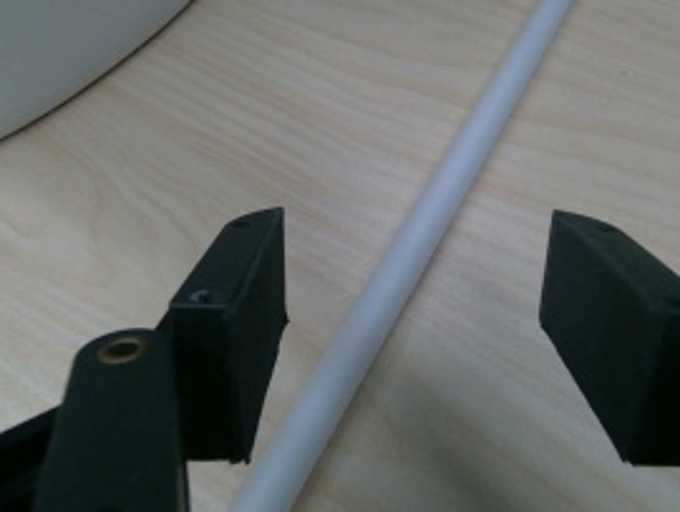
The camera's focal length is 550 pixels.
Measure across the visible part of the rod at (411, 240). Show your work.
Actual size ~ 1.2 cm
Endpoints: (398, 232), (435, 254)
Apparent size = sqrt((435 - 398)**2 + (254 - 232)**2) = 43 px
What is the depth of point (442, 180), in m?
0.17
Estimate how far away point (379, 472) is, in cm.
12.8
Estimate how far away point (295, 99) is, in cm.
19.2
